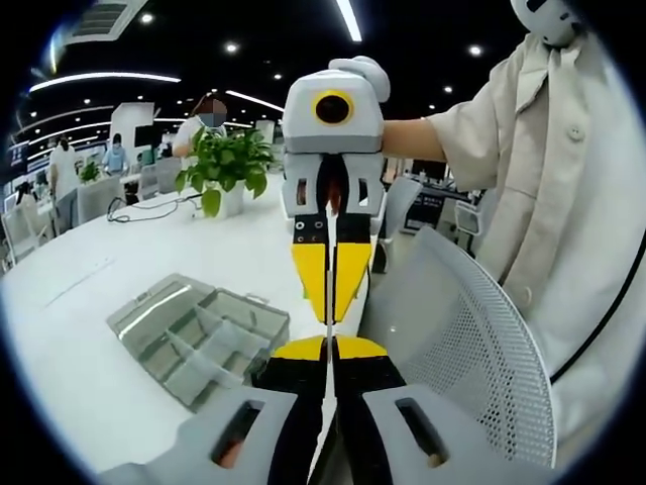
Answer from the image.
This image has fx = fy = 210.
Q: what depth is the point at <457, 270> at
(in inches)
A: Maybe 7.8 in.
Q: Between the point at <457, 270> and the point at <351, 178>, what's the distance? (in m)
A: 0.152 m
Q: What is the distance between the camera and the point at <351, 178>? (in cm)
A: It's 15.3 cm away.
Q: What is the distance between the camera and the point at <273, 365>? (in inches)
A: I'd say 2.9 in.
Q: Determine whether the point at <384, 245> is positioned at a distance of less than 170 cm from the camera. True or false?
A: true
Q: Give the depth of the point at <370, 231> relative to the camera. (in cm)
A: Somewhere near 14.2 cm.
